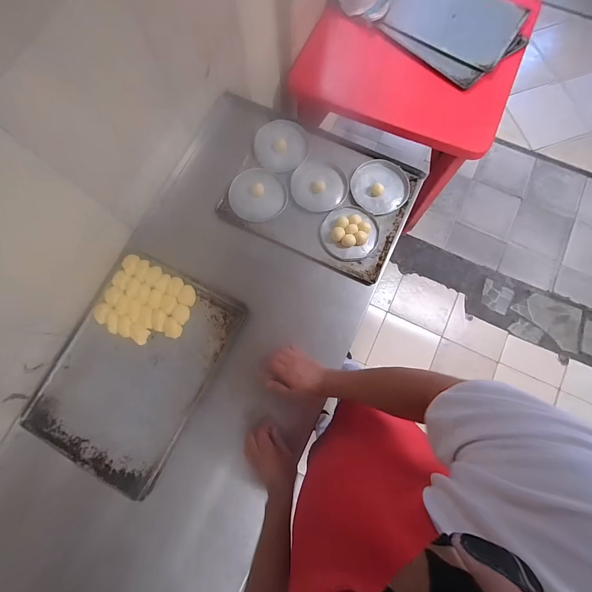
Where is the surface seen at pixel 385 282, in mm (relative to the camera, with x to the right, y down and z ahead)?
(465, -71, 1563)

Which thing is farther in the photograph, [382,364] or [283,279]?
[382,364]

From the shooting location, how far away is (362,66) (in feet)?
3.583

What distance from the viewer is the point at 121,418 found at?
67.0 cm

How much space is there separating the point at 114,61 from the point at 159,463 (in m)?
0.812

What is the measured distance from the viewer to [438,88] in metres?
1.078

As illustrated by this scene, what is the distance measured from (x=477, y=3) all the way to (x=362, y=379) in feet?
4.644

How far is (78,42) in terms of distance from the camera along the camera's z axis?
452 millimetres

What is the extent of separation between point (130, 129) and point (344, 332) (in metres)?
0.658

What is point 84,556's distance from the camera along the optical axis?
0.683 m

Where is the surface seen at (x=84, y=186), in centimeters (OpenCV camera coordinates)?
(-42.7, -22.1, 57.5)

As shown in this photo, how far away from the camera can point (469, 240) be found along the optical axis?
5.481 feet

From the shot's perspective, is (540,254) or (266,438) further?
(540,254)

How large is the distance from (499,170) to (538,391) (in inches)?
47.28

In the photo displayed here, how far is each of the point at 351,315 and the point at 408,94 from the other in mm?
914

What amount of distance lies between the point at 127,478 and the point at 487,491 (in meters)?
0.714

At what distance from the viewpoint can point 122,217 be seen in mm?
691

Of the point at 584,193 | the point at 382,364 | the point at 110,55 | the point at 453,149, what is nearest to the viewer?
the point at 110,55

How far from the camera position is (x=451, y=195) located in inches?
66.21

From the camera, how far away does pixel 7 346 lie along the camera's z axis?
23.86 inches

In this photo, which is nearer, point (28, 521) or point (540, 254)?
point (28, 521)

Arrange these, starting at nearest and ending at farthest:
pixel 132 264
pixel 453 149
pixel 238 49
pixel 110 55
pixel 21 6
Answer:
pixel 21 6 → pixel 110 55 → pixel 132 264 → pixel 238 49 → pixel 453 149

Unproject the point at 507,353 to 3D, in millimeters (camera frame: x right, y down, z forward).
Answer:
(1065, 285, 1540)
